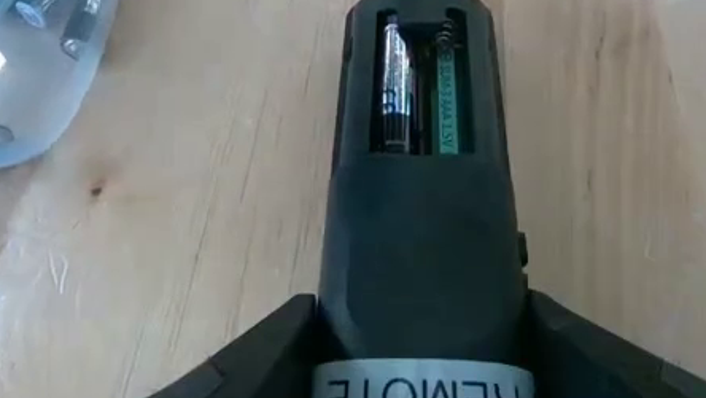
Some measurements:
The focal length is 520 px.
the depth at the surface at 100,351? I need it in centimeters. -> 12.1 centimetres
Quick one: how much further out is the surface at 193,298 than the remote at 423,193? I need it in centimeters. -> 2.1 centimetres
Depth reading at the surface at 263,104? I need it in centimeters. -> 15.5 centimetres
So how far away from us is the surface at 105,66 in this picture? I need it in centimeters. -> 17.3 centimetres
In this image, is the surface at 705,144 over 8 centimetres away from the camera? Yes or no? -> Yes
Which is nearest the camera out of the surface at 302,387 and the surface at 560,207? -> The surface at 302,387
